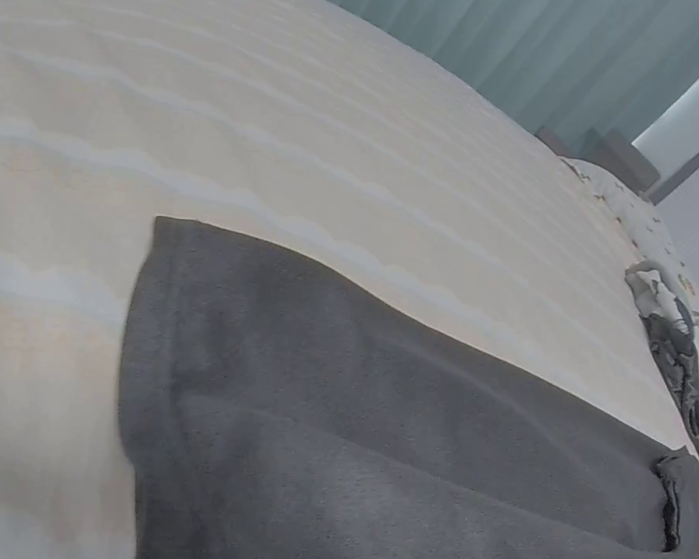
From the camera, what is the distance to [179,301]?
12.4cm

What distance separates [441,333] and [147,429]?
0.513ft

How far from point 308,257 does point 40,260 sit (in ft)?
0.351

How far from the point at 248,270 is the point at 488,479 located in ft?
0.432

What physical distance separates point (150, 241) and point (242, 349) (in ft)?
0.182

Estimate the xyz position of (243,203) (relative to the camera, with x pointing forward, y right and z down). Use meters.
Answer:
(0.186, -0.047, -0.036)

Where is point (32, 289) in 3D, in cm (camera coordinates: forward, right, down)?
(9.9, -9.3, -0.3)

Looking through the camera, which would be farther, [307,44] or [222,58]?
[307,44]

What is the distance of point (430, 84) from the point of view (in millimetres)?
768

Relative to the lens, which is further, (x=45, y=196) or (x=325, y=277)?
(x=325, y=277)

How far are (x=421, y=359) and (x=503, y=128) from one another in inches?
37.00

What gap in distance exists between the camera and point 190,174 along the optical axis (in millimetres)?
180

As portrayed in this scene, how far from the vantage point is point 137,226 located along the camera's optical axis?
141 mm

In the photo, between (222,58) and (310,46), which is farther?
(310,46)

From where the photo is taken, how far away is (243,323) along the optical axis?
13.3 cm

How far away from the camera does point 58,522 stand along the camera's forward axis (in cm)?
6.4

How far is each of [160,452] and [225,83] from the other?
0.852ft

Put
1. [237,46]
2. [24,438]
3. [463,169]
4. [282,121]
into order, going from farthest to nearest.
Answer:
[463,169] > [237,46] > [282,121] > [24,438]

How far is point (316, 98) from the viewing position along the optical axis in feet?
1.128

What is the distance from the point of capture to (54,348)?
0.092 metres

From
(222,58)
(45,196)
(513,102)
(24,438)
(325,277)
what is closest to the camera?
(24,438)

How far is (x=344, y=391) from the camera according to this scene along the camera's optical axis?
13.9 centimetres

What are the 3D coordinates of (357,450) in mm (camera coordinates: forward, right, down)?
(122, 4, 53)
